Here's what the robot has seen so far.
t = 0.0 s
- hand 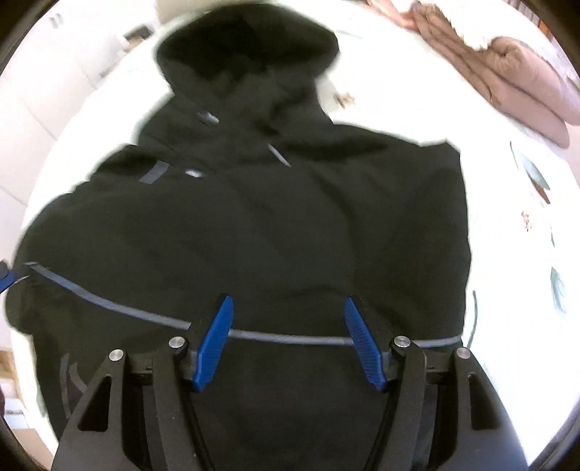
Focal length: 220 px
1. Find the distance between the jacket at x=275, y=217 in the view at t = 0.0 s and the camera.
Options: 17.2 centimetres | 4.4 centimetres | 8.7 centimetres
17.2 centimetres
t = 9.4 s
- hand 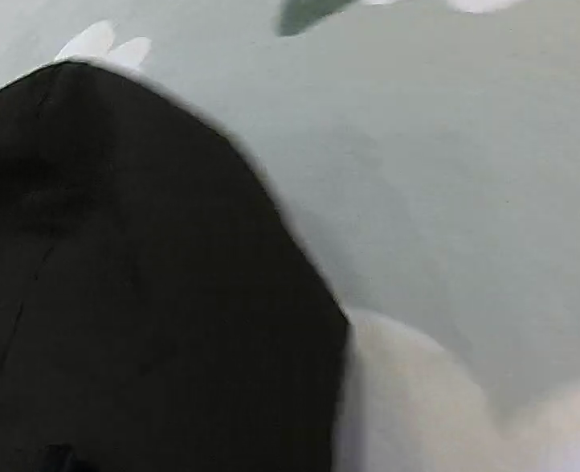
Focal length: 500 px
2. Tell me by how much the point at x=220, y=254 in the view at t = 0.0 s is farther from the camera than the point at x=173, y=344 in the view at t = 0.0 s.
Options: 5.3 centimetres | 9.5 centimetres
9.5 centimetres
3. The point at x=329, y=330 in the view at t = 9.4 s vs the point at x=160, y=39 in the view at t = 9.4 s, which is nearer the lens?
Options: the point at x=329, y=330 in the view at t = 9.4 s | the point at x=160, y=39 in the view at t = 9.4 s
the point at x=329, y=330 in the view at t = 9.4 s
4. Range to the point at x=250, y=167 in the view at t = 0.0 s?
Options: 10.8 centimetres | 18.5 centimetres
18.5 centimetres
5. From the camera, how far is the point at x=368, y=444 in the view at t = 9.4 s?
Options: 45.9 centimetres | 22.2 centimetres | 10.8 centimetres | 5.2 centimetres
10.8 centimetres
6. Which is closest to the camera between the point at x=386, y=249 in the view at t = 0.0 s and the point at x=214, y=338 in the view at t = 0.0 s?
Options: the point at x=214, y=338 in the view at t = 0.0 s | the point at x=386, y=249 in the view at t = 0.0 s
the point at x=214, y=338 in the view at t = 0.0 s
